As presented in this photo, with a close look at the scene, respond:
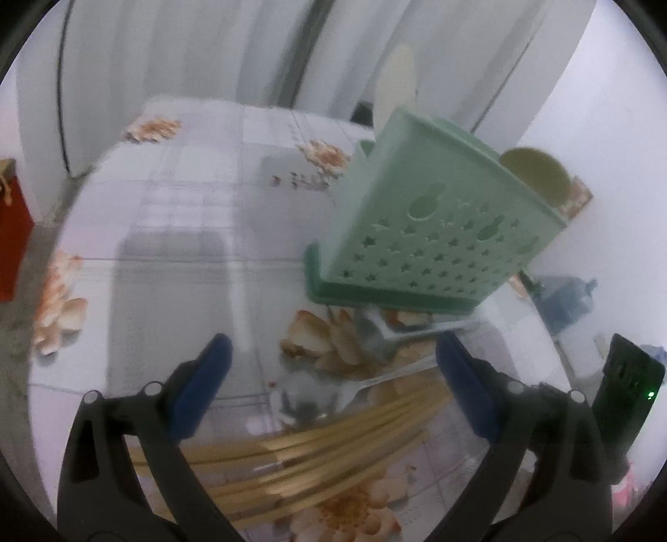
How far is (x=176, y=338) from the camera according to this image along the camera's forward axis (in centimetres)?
13.0

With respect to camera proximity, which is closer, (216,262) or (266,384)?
(266,384)

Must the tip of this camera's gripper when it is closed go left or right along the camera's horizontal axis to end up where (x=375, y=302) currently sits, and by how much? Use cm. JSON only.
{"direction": "right", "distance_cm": 3.2}

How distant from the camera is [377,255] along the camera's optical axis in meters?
0.160

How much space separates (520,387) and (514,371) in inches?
8.89

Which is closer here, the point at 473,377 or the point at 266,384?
the point at 473,377

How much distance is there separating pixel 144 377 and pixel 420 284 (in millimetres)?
202

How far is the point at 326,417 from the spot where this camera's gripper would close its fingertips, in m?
0.059

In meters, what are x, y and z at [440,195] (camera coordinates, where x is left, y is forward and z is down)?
(-0.055, 0.123, -0.037)

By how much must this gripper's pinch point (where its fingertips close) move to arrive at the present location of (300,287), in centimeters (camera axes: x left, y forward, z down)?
(2.6, 6.2, -1.9)

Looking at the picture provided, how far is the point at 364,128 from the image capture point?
524 mm

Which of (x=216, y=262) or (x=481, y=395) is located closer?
(x=481, y=395)

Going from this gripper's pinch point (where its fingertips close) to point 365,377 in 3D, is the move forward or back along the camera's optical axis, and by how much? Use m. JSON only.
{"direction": "forward", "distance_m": 0.034}

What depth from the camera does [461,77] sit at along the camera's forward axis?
3.136 feet

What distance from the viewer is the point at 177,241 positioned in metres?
0.172

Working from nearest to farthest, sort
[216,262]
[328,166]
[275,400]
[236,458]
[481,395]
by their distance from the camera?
[481,395]
[236,458]
[275,400]
[216,262]
[328,166]

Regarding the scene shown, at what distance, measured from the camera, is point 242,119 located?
0.345 meters

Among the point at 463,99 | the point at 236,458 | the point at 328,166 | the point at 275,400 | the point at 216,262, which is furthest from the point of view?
the point at 463,99

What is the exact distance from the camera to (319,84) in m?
0.747

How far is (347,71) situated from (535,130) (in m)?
1.026

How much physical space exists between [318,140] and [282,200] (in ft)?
0.632

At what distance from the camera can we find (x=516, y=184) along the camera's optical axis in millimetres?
116

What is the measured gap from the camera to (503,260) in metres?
0.179

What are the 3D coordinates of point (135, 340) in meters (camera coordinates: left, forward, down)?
(0.122, 0.116, 0.046)

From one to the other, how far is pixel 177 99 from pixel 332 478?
577 millimetres

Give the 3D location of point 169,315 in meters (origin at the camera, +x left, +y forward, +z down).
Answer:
(0.106, 0.137, 0.032)

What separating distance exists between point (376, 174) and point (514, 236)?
0.396 ft
